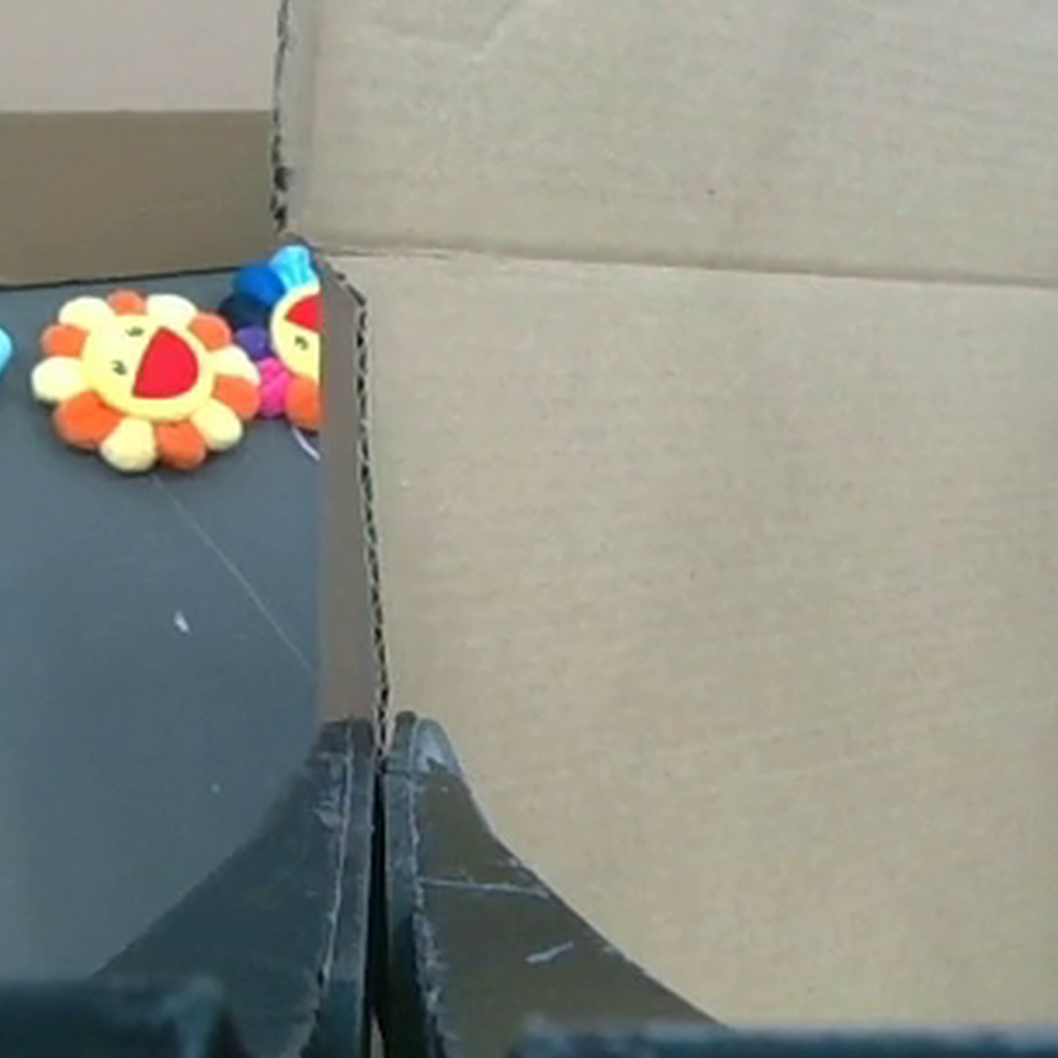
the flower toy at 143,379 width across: 6.8 cm
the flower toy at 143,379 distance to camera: 39.9 cm
